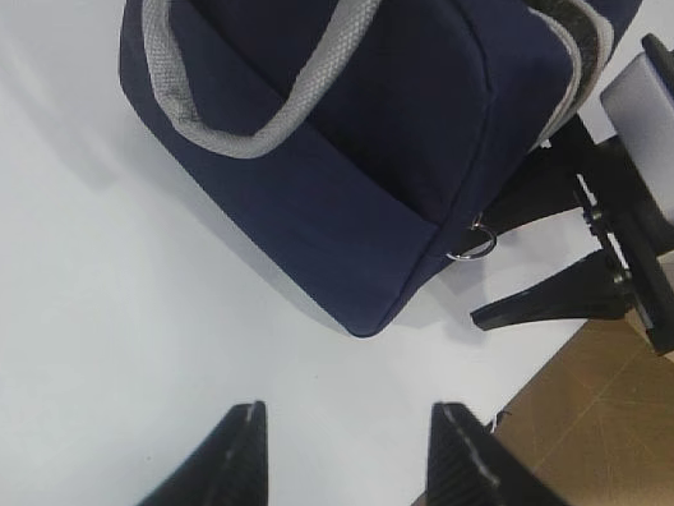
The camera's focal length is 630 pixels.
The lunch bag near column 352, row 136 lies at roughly 26 centimetres from the camera.
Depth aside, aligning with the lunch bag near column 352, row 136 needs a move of 0 centimetres to the right and 4 centimetres up.
